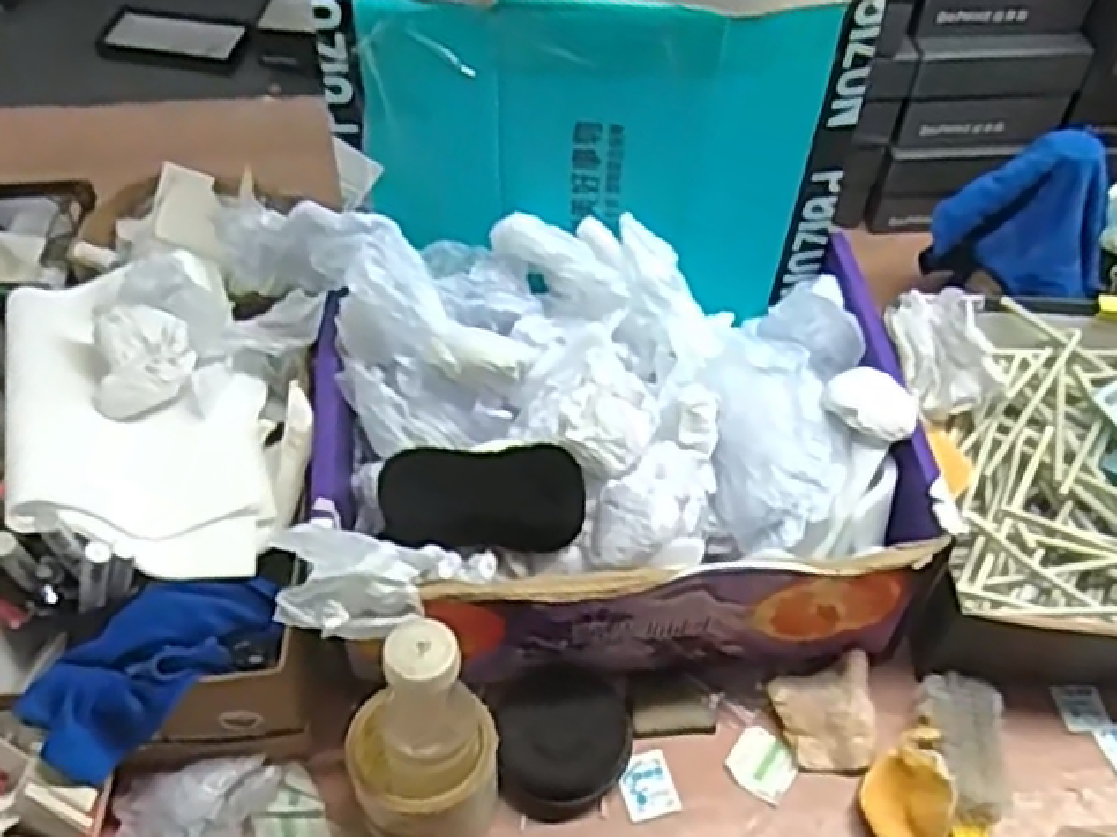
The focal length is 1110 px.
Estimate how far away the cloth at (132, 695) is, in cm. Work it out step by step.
Edges: (40, 756), (275, 586)
Physical span ≈ 17.5 cm
Span in the image = sqrt((275 - 40)^2 + (756 - 586)^2) = 290 px
Depth = focal length * physical span / span in the image = 1110 * 17.5 / 290 = 67.0 cm
